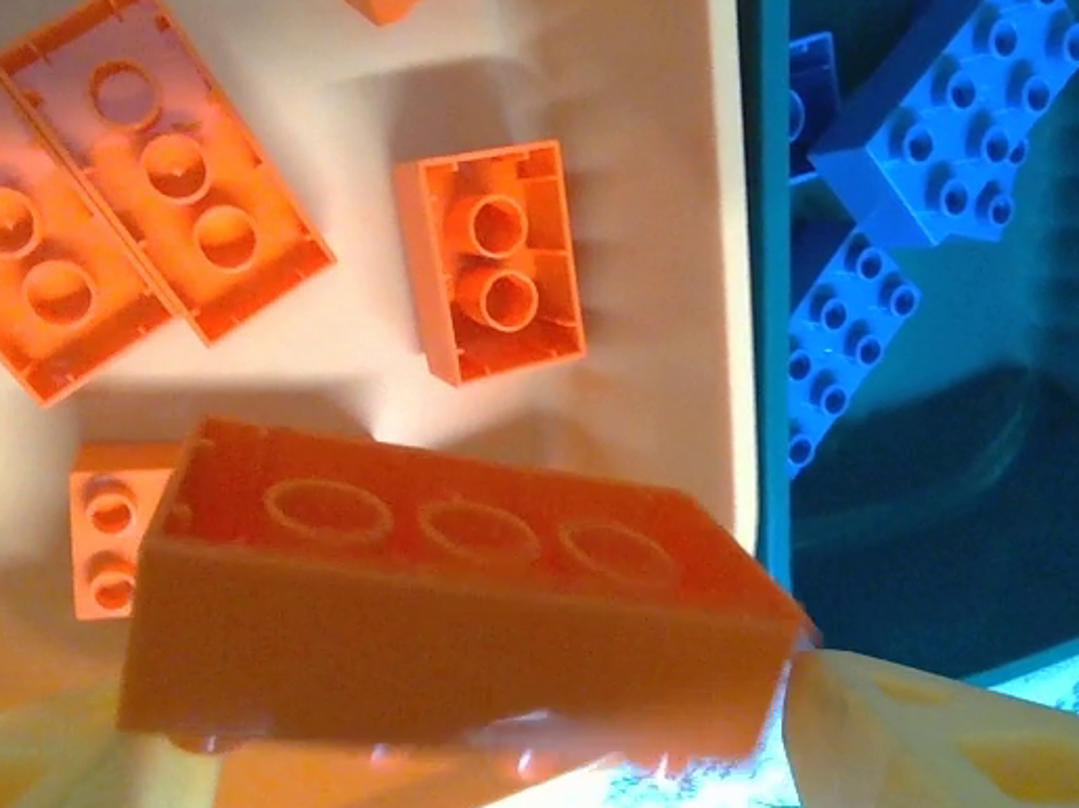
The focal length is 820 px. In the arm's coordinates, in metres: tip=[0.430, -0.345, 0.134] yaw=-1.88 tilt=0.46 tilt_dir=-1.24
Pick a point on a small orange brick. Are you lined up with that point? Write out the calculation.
Small orange brick: at (109, 522)
Spot straight below the gripper: (502, 691)
Offset right in the picture: about -0.047 m
Offset up in the picture: about -0.003 m
Picture right, in the arm's axes = (cos(yaw), sin(yaw)) = (cos(-1.88), sin(-1.88)) = (-0.304, -0.953)
Picture up, in the arm's axes = (-sin(yaw), cos(yaw)) = (0.953, -0.304)
Move = offset right * picture right + offset up * picture up = -0.047 * (-0.304, -0.953) + (-0.003) * (0.953, -0.304) = (0.011, 0.046) m
New position = tip + move = (0.430, -0.345) + (0.011, 0.046) = (0.441, -0.299) m
Distance to move = sqrt(0.011^2 + 0.046^2) = 0.047 m
Lined up (within 0.02 m)? 0.047 >= 0.02, so no
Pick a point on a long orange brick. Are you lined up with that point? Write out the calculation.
Long orange brick: at (438, 612)
Spot straight below the gripper: (502, 691)
Offset right in the picture: about -0.013 m
Offset up in the picture: about 0.020 m
Picture right, in the arm's axes = (cos(yaw), sin(yaw)) = (cos(-1.88), sin(-1.88)) = (-0.304, -0.953)
Picture up, in the arm's axes = (-sin(yaw), cos(yaw)) = (0.953, -0.304)
Move = offset right * picture right + offset up * picture up = -0.013 * (-0.304, -0.953) + 0.020 * (0.953, -0.304) = (0.023, 0.006) m
New position = tip + move = (0.430, -0.345) + (0.023, 0.006) = (0.453, -0.339) m
Distance to move = sqrt(0.023^2 + 0.006^2) = 0.024 m
Lined up (within 0.02 m)? 0.024 >= 0.02, so no
